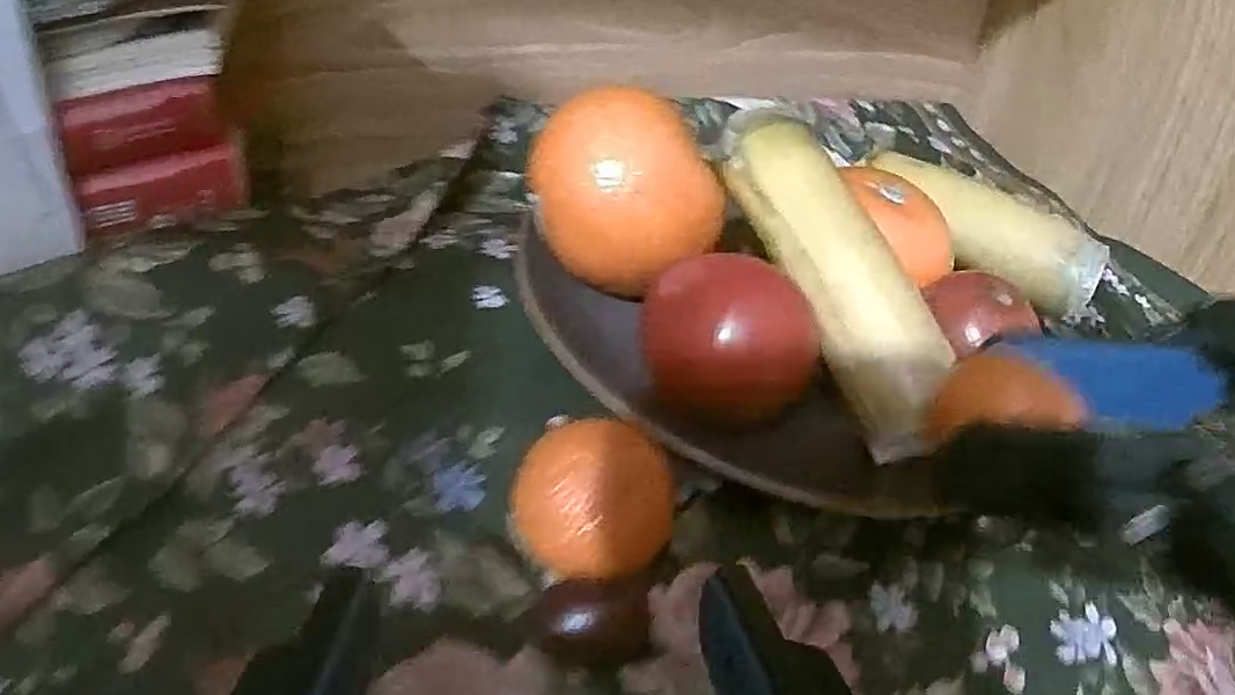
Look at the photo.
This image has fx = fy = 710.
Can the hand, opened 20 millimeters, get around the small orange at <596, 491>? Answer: No
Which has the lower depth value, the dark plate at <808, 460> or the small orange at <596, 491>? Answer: The small orange
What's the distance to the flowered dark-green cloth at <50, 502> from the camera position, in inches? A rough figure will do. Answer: About 6 inches
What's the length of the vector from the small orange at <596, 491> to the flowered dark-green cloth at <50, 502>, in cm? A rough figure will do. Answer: About 14 centimeters
